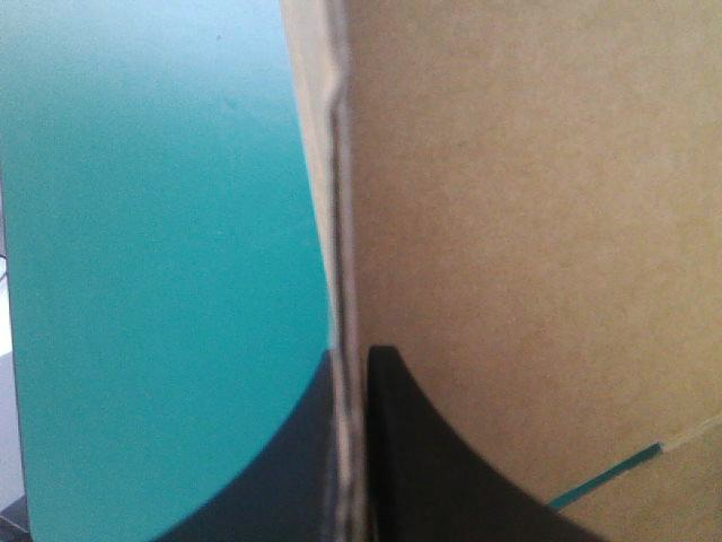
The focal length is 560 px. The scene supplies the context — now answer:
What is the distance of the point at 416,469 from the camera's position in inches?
2.87

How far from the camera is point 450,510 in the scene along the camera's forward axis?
0.06 metres

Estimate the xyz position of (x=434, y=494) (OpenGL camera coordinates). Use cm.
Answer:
(0.9, -3.0, -6.7)

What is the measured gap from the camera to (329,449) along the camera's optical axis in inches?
3.13

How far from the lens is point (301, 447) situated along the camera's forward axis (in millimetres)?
79

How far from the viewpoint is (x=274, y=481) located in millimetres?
71

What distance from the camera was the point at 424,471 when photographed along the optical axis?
7.2cm

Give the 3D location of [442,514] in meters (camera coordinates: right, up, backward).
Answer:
(0.010, -0.030, -0.062)

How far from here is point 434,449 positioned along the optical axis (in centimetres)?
7.8

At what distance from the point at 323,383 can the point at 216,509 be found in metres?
0.04

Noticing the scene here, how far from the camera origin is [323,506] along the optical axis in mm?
65

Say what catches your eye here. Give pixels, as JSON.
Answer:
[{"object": "brown board", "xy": [530, 226]}, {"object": "cover", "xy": [158, 226]}]
